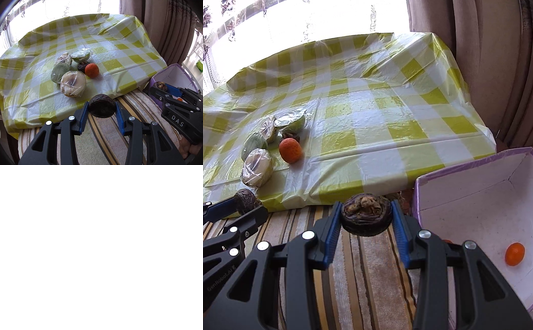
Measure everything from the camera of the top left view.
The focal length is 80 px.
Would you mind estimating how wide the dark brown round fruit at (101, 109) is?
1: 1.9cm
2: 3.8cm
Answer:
2
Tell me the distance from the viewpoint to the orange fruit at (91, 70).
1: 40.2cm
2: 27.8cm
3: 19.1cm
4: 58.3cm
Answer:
3
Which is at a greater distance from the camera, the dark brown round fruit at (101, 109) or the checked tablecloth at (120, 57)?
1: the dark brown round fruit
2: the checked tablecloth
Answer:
2
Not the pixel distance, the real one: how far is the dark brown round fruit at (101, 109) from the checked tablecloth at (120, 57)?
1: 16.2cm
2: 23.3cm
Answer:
2
